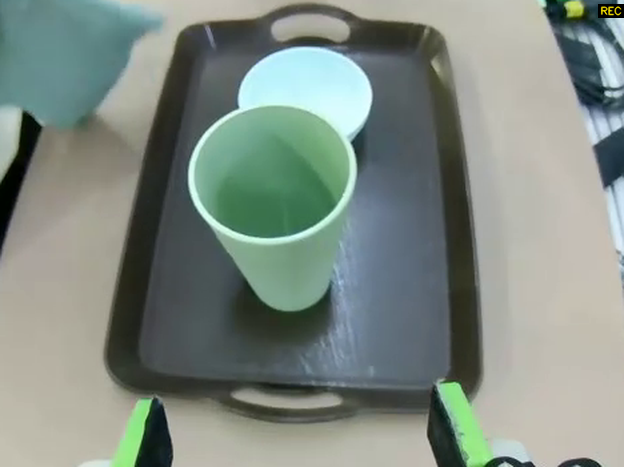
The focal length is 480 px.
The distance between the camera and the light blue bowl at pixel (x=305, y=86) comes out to 414 mm.
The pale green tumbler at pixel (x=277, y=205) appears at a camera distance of 339 mm.
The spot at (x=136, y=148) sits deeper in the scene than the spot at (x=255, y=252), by 212 mm.
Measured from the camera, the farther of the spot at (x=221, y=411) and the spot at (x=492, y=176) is the spot at (x=492, y=176).
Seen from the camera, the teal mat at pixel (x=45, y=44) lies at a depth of 338 mm.
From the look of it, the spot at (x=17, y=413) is 343 mm from the camera.
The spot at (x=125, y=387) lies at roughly 335 mm from the camera.
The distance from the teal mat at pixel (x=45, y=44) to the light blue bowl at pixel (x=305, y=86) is 229 mm.
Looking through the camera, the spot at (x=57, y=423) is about 341 mm away.
